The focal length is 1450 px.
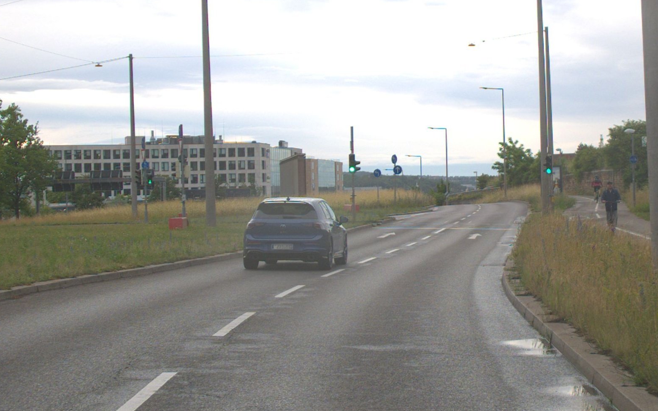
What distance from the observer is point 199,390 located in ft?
34.2

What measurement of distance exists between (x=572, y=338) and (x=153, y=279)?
10.6 meters

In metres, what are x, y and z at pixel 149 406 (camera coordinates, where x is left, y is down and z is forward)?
(1.18, 1.32, 9.55)

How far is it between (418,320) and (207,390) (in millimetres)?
5654

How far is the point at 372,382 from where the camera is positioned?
10884 millimetres

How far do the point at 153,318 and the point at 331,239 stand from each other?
39.5ft

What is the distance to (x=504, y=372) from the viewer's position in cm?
1139

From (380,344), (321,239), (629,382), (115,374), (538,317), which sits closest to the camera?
(629,382)

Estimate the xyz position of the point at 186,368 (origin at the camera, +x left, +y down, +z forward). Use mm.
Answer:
(1128, 1281, 11456)

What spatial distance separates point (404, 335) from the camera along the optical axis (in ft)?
47.2

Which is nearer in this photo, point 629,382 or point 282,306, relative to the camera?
point 629,382

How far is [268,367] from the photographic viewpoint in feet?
38.0

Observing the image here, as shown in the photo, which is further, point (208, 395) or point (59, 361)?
point (59, 361)

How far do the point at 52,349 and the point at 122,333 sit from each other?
1328 mm

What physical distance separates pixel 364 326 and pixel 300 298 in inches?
157

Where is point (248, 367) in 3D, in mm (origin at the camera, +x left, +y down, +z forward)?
(639, 1277, 11481)

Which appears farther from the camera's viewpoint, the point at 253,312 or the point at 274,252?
the point at 274,252

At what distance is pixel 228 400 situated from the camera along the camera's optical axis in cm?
994

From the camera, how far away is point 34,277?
21.0 meters

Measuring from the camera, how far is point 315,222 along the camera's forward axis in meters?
27.7

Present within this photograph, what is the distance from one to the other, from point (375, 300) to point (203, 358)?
6715mm

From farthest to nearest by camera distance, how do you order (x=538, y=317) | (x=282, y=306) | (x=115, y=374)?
(x=282, y=306), (x=538, y=317), (x=115, y=374)

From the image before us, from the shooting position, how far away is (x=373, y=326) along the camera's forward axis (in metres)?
15.0
